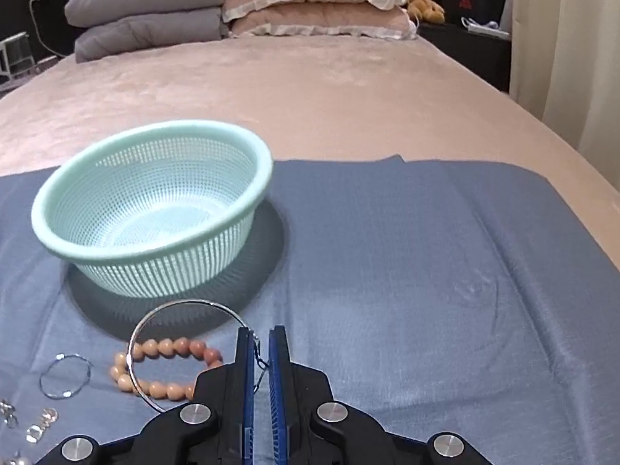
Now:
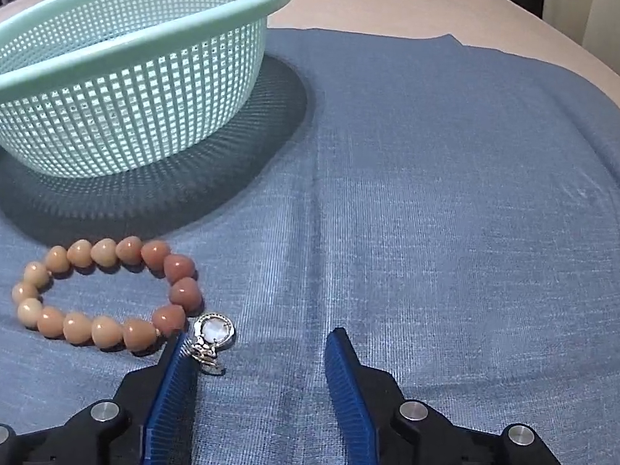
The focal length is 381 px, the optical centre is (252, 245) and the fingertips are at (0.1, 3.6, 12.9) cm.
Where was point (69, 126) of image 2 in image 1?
[138, 278]
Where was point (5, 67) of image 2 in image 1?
[75, 215]
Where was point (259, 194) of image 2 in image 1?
[254, 311]
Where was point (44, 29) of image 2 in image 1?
[92, 175]
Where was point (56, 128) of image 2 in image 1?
[130, 278]
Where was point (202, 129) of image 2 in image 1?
[219, 269]
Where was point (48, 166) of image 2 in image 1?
[119, 291]
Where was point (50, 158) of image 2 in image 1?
[121, 288]
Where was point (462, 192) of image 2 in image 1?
[378, 300]
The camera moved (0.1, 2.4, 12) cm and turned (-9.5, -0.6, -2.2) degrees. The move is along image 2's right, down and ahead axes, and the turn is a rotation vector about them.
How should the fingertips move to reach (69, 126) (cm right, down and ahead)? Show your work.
Same point in image 1: (138, 278)
Lens distortion: too large to triangulate
Estimated depth: about 13.6 cm
Right of the camera: about -7.4 cm
Down from the camera: about -4.8 cm
Offset = (right, down, depth) - fingertips = (-7.4, -4.8, 13.6) - (0.1, 3.6, 12.9) = (-7.5, -8.4, 0.7) cm
Would the fingertips close on that exact spot? no
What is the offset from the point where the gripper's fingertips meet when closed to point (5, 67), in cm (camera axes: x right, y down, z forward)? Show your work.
Same point in image 1: (75, 215)
Lens distortion: too large to triangulate
Estimated depth: about 19.7 cm
Right of the camera: about -16.8 cm
Down from the camera: about -12.1 cm
Offset = (right, down, depth) - fingertips = (-16.8, -12.1, 19.7) - (0.1, 3.6, 12.9) = (-16.9, -15.7, 6.8) cm
Would the fingertips close on that exact spot? no
